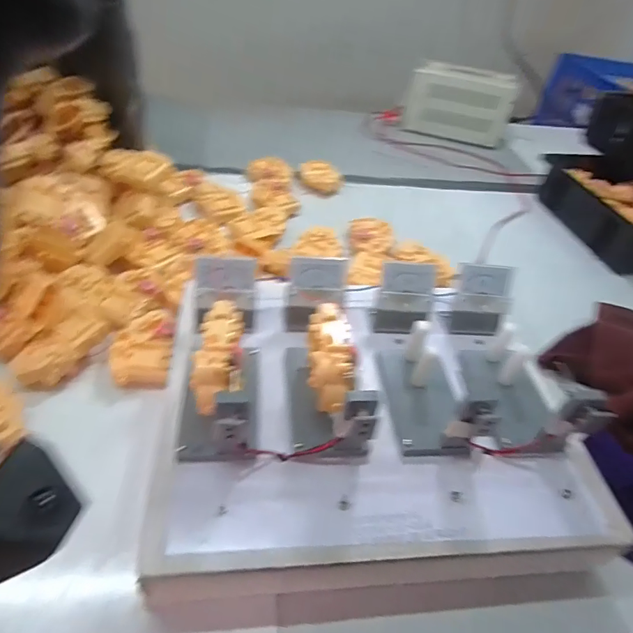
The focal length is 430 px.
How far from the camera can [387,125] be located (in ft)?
3.745

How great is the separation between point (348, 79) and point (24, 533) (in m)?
1.622

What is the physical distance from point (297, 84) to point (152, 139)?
0.608 meters

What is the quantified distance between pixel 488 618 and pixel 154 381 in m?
0.452

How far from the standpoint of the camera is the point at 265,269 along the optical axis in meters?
0.598

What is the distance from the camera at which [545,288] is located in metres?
0.766

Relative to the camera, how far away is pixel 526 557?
37.0 centimetres

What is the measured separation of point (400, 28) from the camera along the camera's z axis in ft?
4.473

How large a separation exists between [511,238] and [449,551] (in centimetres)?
63.2

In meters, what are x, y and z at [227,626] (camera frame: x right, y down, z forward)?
(-0.070, 0.242, 0.337)

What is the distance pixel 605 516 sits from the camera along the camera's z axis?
1.221 feet

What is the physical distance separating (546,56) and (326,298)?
243.1 cm

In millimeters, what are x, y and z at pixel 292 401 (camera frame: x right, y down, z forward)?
(-23, 81, 410)

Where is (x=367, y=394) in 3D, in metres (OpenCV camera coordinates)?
(0.039, 0.060, 0.331)

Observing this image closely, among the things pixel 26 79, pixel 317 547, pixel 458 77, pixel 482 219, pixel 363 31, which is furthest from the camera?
pixel 363 31

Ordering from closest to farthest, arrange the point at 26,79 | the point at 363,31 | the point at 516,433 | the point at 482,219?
the point at 516,433
the point at 26,79
the point at 482,219
the point at 363,31

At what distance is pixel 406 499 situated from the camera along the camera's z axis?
363 millimetres

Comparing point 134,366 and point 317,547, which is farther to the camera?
point 134,366

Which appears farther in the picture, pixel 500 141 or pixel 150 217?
pixel 500 141

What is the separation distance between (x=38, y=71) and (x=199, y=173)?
10.52 inches

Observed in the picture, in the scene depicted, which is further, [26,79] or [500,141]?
[500,141]

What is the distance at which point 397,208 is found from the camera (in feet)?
2.848

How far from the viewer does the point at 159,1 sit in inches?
42.05
